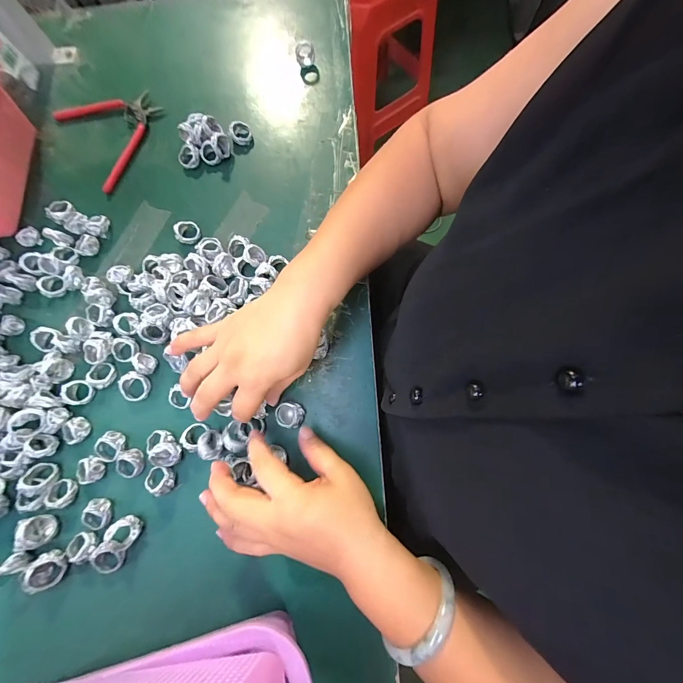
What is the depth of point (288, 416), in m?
0.292
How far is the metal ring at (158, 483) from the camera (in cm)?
29.4
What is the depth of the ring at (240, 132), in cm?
37.5
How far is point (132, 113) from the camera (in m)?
0.390
